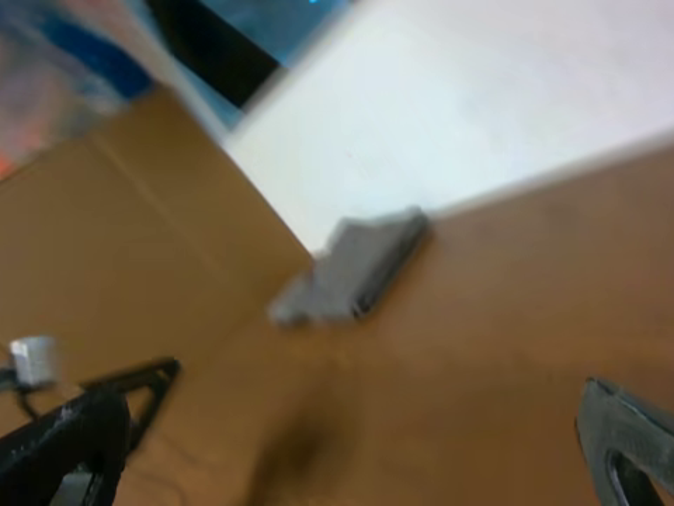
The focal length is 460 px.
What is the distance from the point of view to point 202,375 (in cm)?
97.9

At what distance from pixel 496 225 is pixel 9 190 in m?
0.902

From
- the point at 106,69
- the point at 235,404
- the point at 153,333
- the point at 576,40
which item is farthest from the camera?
the point at 106,69

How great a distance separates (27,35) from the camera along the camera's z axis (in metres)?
0.984

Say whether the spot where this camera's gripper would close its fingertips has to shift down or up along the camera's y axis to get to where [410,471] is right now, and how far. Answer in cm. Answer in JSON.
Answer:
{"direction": "down", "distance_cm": 14.4}

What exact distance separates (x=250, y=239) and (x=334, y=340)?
1.658 feet

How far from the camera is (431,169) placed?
74.1 centimetres

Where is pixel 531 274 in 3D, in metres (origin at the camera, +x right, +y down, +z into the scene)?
(0.204, 0.023, 0.472)

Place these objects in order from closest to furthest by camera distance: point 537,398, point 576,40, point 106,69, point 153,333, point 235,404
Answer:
point 537,398 → point 576,40 → point 235,404 → point 153,333 → point 106,69

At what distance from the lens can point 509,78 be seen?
22.28 inches

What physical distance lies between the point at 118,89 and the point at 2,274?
475 millimetres

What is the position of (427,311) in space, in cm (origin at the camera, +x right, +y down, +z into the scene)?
(11.2, 7.2, 55.8)

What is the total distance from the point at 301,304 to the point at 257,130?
15.53 inches

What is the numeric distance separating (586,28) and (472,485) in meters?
0.471

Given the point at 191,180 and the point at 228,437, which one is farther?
the point at 191,180

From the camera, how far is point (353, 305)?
66.1 cm

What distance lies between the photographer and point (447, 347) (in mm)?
470

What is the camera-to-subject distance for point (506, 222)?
0.601 m

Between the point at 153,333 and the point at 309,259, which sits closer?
the point at 153,333

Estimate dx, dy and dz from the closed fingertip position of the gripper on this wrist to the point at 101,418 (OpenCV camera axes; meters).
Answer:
(-0.048, -0.002, -0.006)

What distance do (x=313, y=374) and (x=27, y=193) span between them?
27.67 inches

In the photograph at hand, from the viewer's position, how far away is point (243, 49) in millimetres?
860

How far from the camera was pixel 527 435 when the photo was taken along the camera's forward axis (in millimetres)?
322

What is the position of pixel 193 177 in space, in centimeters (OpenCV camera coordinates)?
(-33.1, -17.4, 106.0)

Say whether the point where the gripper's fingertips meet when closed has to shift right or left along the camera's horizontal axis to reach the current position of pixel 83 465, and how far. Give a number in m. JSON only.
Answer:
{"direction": "left", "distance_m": 0.050}

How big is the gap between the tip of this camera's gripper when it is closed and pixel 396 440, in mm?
347

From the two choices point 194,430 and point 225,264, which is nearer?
point 194,430
